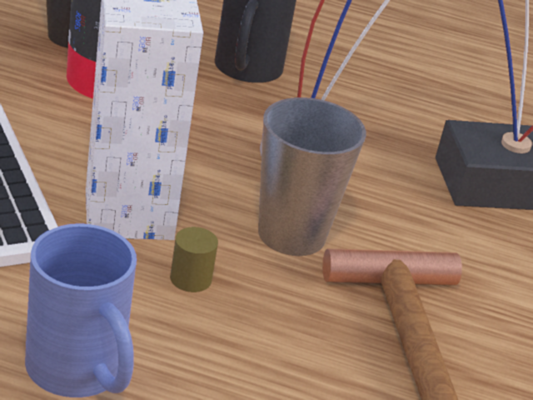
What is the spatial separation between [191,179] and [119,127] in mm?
158

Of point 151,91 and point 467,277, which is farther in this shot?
point 467,277

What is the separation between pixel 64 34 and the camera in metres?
1.196

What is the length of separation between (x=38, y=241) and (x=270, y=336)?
0.661 feet

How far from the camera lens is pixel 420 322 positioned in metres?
0.902

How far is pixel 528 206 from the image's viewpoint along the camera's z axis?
3.580 feet

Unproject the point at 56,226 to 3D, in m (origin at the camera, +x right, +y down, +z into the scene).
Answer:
(-0.167, 0.021, 0.947)

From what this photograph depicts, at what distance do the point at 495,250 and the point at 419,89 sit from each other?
0.881 ft

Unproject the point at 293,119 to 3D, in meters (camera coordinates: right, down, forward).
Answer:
(0.022, -0.066, 0.983)

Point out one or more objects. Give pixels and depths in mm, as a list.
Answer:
- mug [254, 38]: 1178 mm
- box [141, 115]: 902 mm

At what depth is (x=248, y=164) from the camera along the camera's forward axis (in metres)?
1.086

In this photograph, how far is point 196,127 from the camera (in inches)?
44.22

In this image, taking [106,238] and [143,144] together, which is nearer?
[106,238]

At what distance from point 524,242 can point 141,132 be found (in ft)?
1.192

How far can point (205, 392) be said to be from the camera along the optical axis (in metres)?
0.842

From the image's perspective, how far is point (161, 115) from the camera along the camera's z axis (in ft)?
2.967

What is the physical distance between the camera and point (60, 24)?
119.0cm

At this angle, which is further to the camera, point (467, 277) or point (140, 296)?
point (467, 277)
